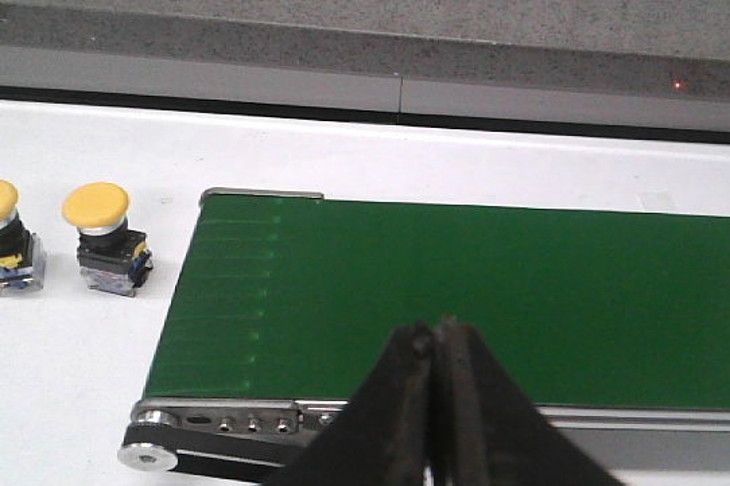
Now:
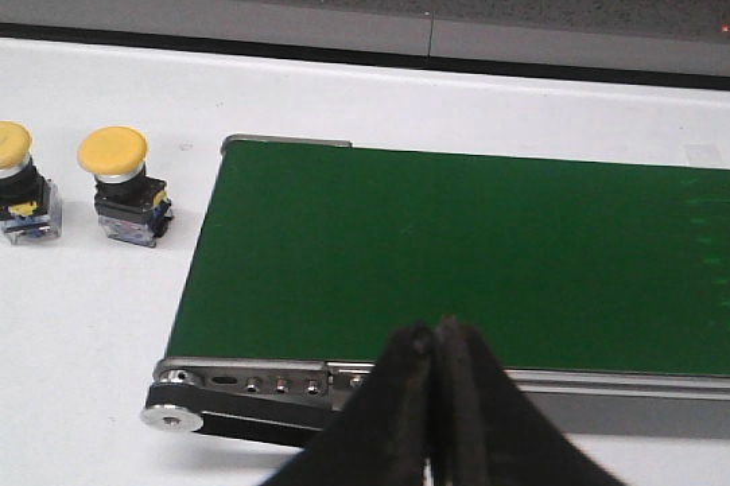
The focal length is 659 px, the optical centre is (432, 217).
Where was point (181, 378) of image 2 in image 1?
[157, 418]
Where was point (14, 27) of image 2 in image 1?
[2, 89]
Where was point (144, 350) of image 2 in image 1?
[123, 393]
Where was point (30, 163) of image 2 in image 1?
[16, 218]
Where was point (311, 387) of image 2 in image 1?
[282, 425]
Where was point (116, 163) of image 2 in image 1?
[99, 216]
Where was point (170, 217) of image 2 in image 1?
[150, 267]
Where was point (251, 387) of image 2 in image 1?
[224, 426]
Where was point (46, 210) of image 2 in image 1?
[30, 263]
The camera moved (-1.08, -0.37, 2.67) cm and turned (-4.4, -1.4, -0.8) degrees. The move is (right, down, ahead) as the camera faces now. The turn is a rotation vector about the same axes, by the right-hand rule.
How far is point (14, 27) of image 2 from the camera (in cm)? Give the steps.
In image 1: (2, 89)
Lens distortion: small
With the camera's turn undone = (2, 89) rotated by (4.4, 1.4, 0.8) degrees = (19, 32)
Parallax in x = 19 - 14 = 5 px, too small to triangulate
Depth by eye ≈ 55.9 cm
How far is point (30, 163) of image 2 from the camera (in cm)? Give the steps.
In image 1: (16, 218)
Lens distortion: small
With the camera's turn undone = (16, 218) rotated by (4.4, 1.4, 0.8) degrees = (37, 162)
Parallax in x = 37 - 30 = 7 px, too small to triangulate
Depth by eye ≈ 39.8 cm
